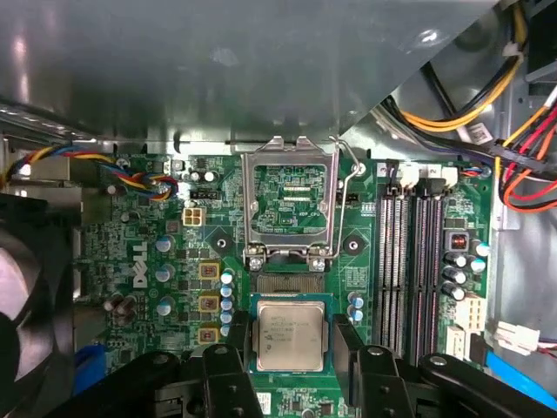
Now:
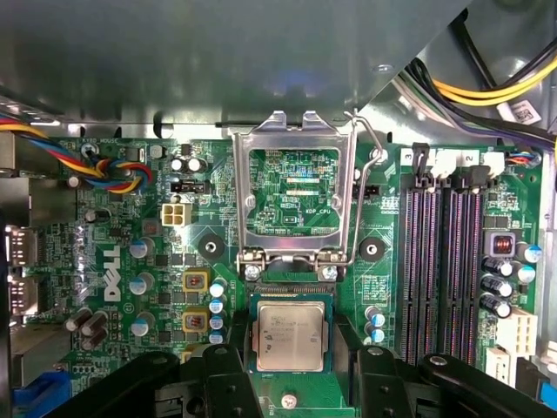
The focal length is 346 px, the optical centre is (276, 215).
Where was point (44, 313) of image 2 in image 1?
[84, 297]
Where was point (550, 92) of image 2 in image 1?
[500, 117]
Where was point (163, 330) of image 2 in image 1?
[181, 311]
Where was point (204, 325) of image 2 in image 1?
[216, 306]
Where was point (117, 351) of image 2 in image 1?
[143, 328]
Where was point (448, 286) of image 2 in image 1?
[415, 276]
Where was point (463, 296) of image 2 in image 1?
[427, 283]
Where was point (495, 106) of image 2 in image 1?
[453, 130]
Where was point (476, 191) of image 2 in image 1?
[438, 198]
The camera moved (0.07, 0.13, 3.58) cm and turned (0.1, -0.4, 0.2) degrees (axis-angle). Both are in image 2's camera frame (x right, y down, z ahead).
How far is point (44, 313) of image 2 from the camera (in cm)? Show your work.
In image 1: (84, 297)
Lens distortion: small
Without the rotation = (84, 297) rotated by (-0.1, 0.4, -0.2) degrees = (87, 298)
Shift in x = 87 - 44 = 43 px
Pixels from centre = 87 - 276 = -189 px
Depth = (focal length · move right - pixels from centre · move ahead) / shift = (346 · 0.07 - (-189) · 3.58) / 43 = (24.22 - (-676.62)) / 43 = 700.84 / 43 = 16.3 cm
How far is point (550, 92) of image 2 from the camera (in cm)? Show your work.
In image 1: (500, 117)
Lens distortion: small
Without the rotation = (500, 117) rotated by (-0.1, 0.4, -0.2) degrees = (503, 116)
Shift in x = 503 - 550 = -47 px
Pixels from centre = 503 - 276 = 227 px
Depth = (focal length · move right - pixels from centre · move ahead) / shift = (346 · 0.07 - 227 · 3.58) / (-47) = (24.22 - 812.66) / (-47) = -788.44 / (-47) = 16.8 cm
